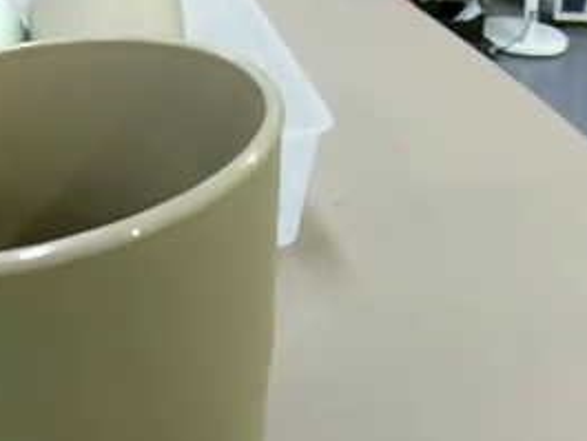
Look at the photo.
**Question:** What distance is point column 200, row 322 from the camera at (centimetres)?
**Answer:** approximately 11 cm

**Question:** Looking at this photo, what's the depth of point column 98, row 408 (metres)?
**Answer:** approximately 0.11 m

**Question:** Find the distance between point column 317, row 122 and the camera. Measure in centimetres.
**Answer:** approximately 33 cm

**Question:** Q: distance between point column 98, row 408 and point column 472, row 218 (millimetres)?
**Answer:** approximately 317 mm

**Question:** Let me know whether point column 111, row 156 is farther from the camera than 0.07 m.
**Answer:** yes

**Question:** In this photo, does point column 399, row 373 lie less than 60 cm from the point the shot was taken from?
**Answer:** yes

